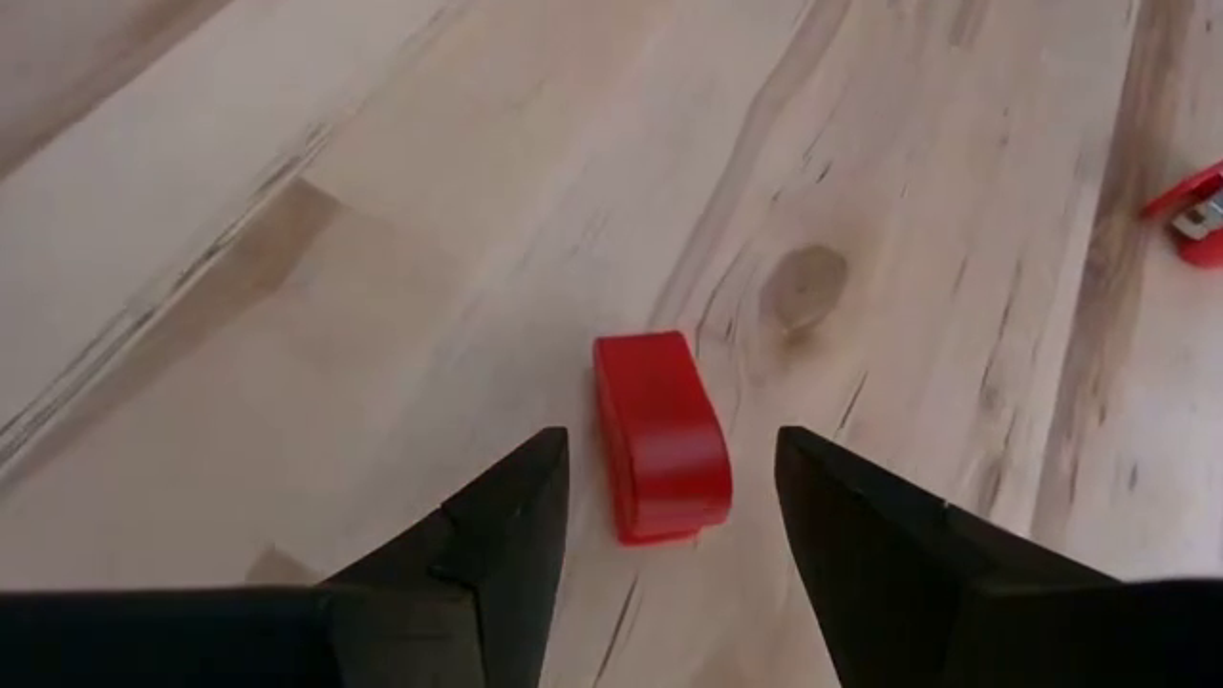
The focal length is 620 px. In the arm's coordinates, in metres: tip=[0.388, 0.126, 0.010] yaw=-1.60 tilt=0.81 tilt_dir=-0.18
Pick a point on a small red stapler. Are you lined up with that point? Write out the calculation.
Small red stapler: pixel (660, 434)
Where the gripper would land if it went straight down: (684, 448)
Gap right in the image ≈ -0.006 m
Gap up in the image ≈ 0.001 m
Image right, in the arm's axes = (cos(yaw), sin(yaw)) = (cos(-1.60), sin(-1.60)) = (-0.029, -1.000)
Image up, in the arm's axes = (-sin(yaw), cos(yaw)) = (1.000, -0.029)
Move = gap right * image right + gap up * image up = -0.006 * (-0.029, -1.000) + 0.001 * (1.000, -0.029) = (0.001, 0.006) m
Goal = tip + move = (0.388, 0.126) + (0.001, 0.006) = (0.389, 0.132) m
Length of the move = sqrt(0.001^2 + 0.006^2) = 0.006 m
Lined up (within 0.02 m)? 0.006 < 0.02, so yes
